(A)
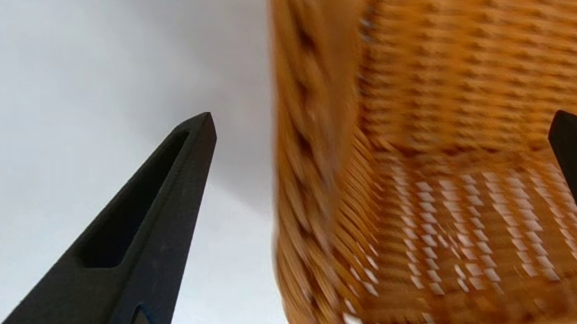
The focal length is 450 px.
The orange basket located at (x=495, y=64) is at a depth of 7 inches.
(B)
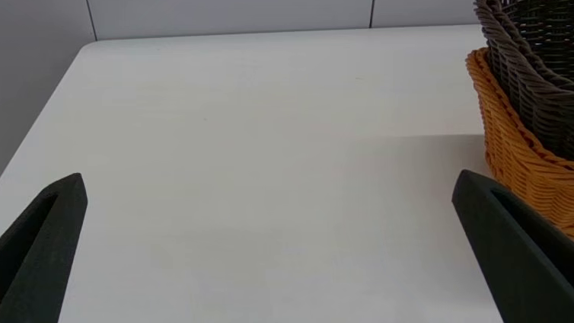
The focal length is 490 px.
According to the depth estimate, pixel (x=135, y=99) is 22 inches from the camera.
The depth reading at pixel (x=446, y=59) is 26 inches.
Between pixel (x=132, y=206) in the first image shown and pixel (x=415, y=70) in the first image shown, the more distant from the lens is pixel (x=415, y=70) in the first image shown.
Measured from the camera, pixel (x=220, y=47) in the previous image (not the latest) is 7 inches away.
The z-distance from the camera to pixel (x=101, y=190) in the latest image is 17 inches.
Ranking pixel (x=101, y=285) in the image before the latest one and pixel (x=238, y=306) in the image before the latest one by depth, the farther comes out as pixel (x=238, y=306) in the image before the latest one.
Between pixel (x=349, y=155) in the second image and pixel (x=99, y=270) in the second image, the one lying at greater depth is pixel (x=349, y=155) in the second image.
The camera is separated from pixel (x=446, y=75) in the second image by 24 inches.
